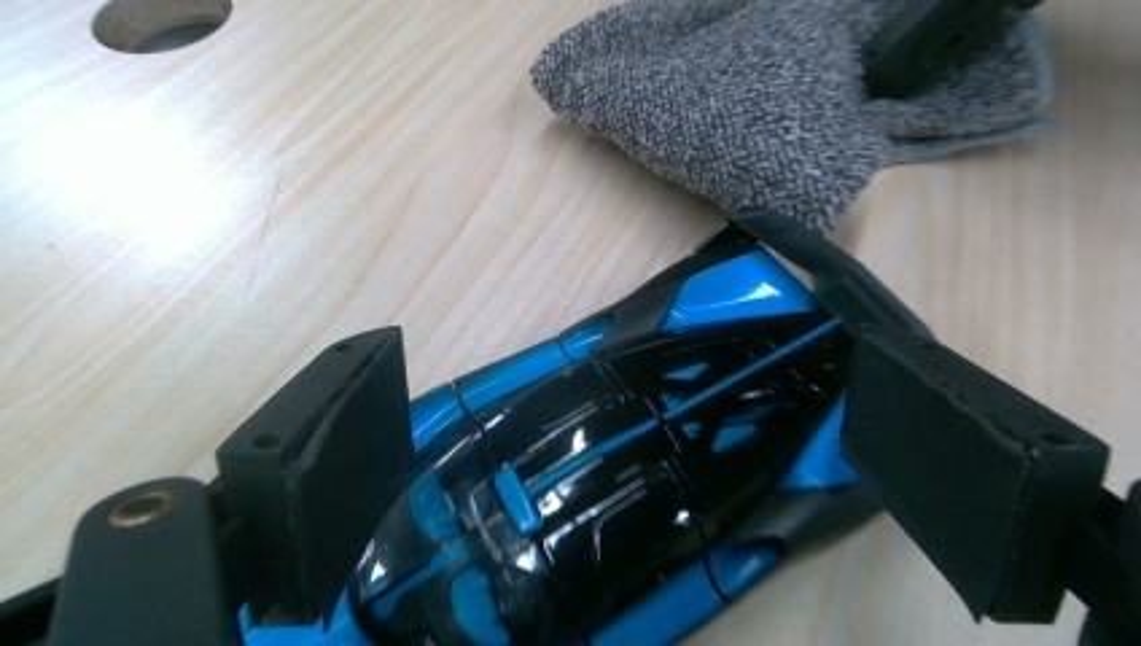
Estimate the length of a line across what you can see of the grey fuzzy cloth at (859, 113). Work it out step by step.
Actual size ≈ 15.7 cm
Edge pixels: (561, 113), (1040, 113)
Apparent size = 1040 - 561 = 479 px
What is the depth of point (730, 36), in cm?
18.6
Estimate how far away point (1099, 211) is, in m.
0.186
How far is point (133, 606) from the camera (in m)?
0.049
